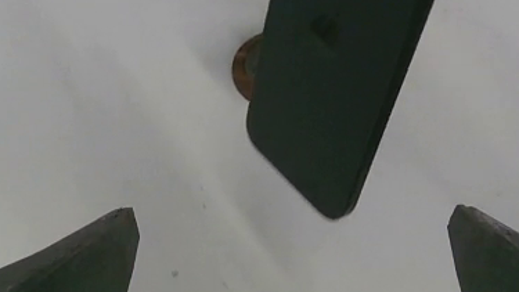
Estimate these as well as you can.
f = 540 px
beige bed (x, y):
can't see any beige bed
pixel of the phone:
(343,39)
